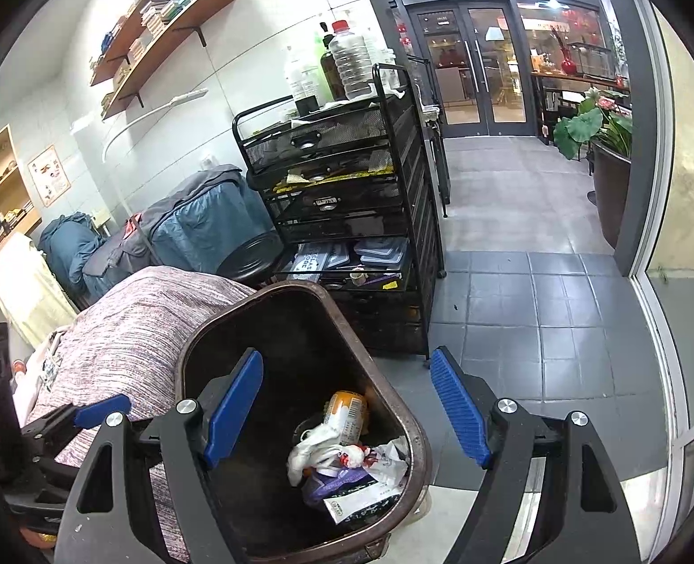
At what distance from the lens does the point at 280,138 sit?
0.51m

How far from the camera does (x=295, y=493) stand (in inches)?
13.53

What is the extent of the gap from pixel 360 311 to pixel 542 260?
97.8 cm

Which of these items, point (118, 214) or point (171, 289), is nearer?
point (171, 289)

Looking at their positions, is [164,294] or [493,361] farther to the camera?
[493,361]

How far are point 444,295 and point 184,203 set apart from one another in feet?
3.68

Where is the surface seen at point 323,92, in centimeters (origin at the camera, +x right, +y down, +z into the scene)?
(-5.2, -41.6, 49.9)

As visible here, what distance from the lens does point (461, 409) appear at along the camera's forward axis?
0.08 meters

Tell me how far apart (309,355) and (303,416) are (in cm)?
18.7

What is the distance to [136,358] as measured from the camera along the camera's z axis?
0.24 metres

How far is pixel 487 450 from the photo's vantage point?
0.06 meters

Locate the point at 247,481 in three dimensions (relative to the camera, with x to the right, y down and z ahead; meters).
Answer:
(-0.133, 0.264, 0.275)

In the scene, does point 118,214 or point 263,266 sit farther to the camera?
point 118,214

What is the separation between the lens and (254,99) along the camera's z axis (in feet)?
3.02

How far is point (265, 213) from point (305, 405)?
1.01 m

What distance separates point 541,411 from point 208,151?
181.1cm

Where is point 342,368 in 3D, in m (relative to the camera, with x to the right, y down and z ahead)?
(-0.007, 0.136, 0.416)

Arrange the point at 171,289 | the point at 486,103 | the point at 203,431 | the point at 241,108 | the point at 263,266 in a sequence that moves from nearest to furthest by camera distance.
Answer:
the point at 203,431 < the point at 171,289 < the point at 263,266 < the point at 241,108 < the point at 486,103

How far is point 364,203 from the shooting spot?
0.58 metres

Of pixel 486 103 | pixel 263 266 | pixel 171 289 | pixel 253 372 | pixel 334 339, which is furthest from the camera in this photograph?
pixel 486 103

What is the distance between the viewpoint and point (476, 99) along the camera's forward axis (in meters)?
2.90

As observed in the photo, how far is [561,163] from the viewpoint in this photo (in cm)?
198.0

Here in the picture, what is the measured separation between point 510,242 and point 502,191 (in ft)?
2.39
